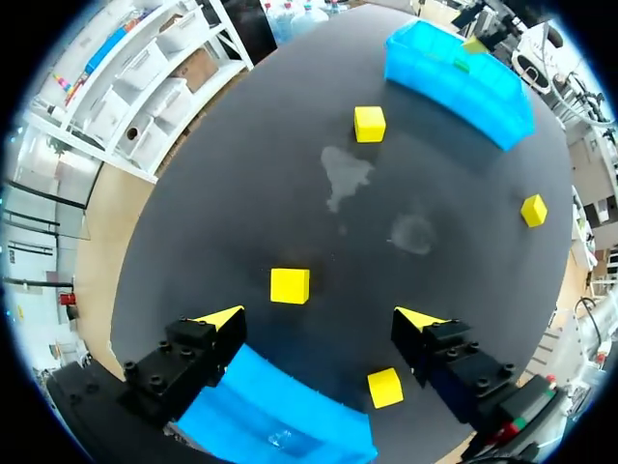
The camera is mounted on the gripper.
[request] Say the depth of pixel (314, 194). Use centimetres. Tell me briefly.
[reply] Relative to the camera, pixel (314, 194) sits at a depth of 21.1 cm.
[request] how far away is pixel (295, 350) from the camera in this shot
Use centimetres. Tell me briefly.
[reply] Pixel (295, 350) sits 19.2 cm from the camera.
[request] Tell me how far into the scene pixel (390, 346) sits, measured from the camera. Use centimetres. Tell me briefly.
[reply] The depth of pixel (390, 346) is 18.1 cm.
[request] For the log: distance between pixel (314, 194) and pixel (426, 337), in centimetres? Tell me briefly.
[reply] The estimated distance from pixel (426, 337) to pixel (314, 194) is 17.3 cm.
